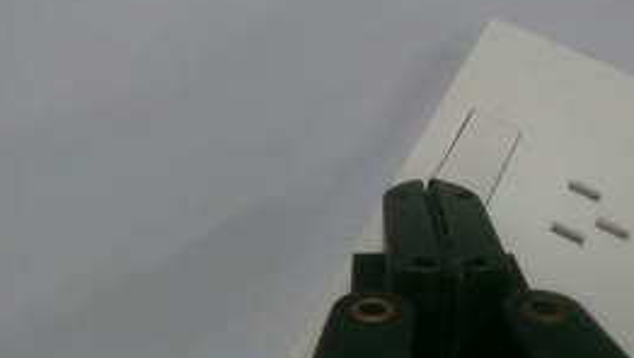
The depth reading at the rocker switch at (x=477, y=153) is 12.5 centimeters.
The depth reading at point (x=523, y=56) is 13.9 centimeters.
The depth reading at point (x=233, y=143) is 15.9 centimeters.
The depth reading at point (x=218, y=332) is 13.3 centimeters.
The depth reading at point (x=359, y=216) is 14.6 centimeters.
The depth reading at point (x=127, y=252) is 14.4 centimeters.
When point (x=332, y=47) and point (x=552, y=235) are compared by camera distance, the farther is point (x=332, y=47).
